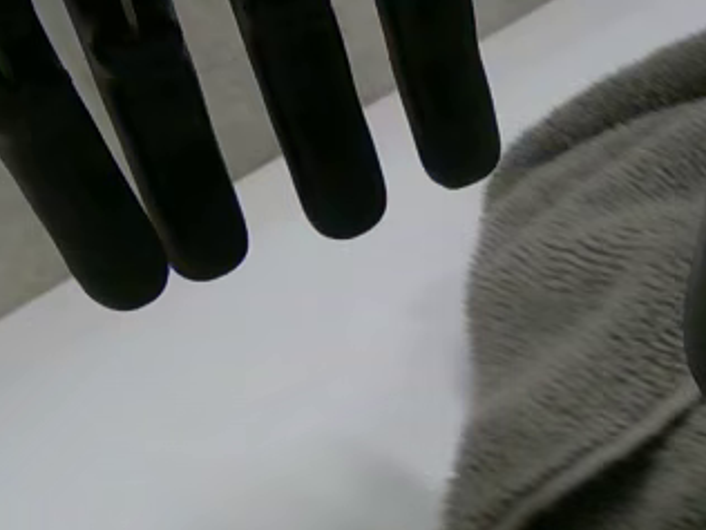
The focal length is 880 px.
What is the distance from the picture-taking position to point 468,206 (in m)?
0.465

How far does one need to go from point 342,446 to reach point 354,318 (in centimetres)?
9.7

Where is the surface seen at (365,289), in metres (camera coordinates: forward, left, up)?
(0.420, -0.006, -0.012)

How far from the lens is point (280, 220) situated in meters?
0.570

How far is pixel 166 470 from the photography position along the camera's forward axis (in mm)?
340

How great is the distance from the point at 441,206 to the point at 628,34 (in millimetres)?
257

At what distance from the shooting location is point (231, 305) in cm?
47.1

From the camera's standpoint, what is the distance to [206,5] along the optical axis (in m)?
0.691

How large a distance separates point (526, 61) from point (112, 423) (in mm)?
439

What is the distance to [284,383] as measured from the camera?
14.36 inches

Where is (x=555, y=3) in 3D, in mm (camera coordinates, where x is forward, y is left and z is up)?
(833, -190, 243)

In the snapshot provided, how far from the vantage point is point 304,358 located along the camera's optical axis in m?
0.379

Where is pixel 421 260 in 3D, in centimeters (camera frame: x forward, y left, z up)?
(42.5, -3.3, 0.2)

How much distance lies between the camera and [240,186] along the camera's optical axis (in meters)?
0.691

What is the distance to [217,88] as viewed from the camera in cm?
70.4
